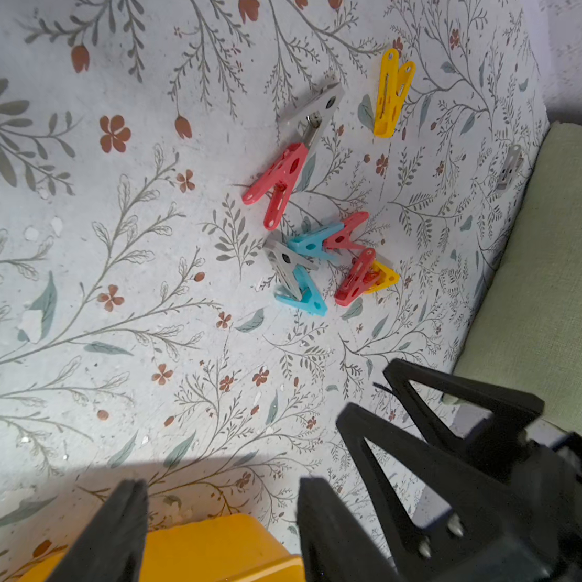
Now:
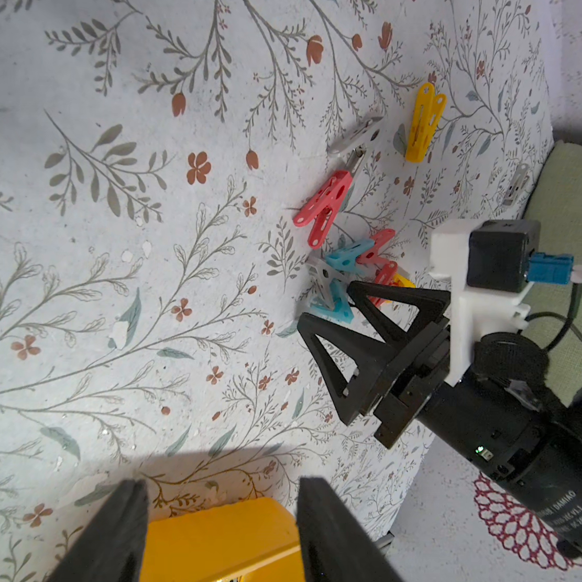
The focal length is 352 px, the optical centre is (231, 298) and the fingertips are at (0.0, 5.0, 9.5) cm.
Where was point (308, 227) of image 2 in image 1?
[261, 206]
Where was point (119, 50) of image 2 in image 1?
out of view
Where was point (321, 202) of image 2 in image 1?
[273, 178]
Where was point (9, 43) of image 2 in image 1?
out of view
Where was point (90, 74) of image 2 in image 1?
out of view
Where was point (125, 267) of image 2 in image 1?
[31, 247]
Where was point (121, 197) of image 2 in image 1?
[16, 164]
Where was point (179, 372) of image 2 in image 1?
[115, 370]
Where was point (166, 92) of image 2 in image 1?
[62, 44]
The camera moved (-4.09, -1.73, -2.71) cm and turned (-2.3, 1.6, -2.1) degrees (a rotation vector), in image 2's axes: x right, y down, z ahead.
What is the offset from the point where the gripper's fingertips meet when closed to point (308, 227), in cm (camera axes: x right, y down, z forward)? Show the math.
In image 1: (261, 206)
Lens distortion: small
Without the rotation = (261, 206) rotated by (2.3, -1.6, 2.1) degrees = (255, 192)
Shift in x = 255 - 308 = -53 px
Pixels from centre = 255 - 231 = 24 px
Depth = (focal length × move right - pixels from centre × move ahead) / shift = (352 × (-4.09) - 24 × (-2.71)) / (-53) = (-1439.68 - (-65.04)) / (-53) = -1374.64 / (-53) = 25.9 cm
Right of the camera ≈ 5.7 cm
Down from the camera ≈ -5.0 cm
Offset = (right, down, depth) - fingertips = (5.7, -5.0, 25.9) - (0.0, 5.0, 9.5) = (5.7, -10.0, 16.4) cm
Between the fingers? no
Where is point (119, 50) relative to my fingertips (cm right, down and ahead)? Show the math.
In image 1: out of view, so can't triangulate
Depth by eye ≈ 15.4 cm
Right of the camera ≈ -4.9 cm
Down from the camera ≈ -10.2 cm
Offset = (right, down, depth) - fingertips = (-4.9, -10.2, 15.4) - (0.0, 5.0, 9.5) = (-4.9, -15.2, 5.9) cm
Between the fingers? no
